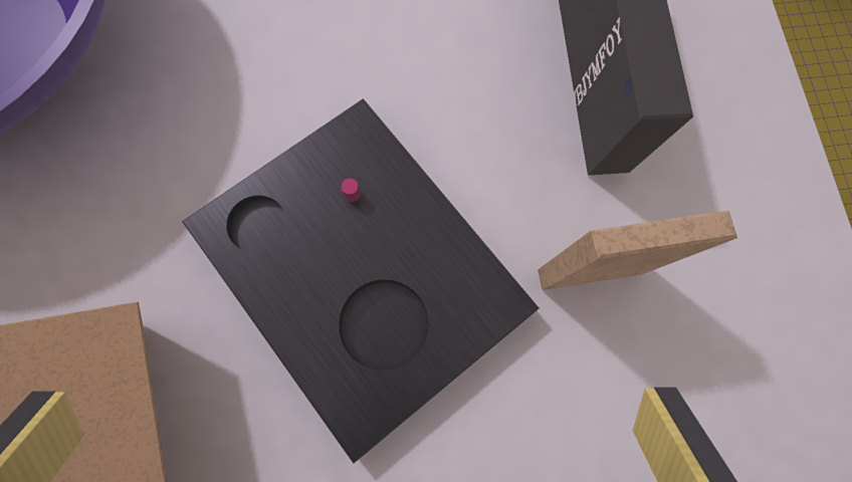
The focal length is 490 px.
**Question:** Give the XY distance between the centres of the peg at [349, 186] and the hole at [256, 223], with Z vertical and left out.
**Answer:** 33 mm.

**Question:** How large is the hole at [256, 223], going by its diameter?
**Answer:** 20 mm.

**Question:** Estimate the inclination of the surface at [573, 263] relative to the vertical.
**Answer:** 0°.

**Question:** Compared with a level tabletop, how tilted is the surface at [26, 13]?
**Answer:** 0°.

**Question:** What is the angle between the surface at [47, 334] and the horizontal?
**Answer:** 26°.

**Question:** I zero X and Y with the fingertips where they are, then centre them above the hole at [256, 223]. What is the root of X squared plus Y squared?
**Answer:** 69 mm.

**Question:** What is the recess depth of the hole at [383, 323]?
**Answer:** 7 mm.

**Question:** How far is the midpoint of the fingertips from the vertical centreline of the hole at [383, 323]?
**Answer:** 21 mm.

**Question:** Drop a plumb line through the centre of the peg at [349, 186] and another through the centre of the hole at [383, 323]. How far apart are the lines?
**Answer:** 45 mm.

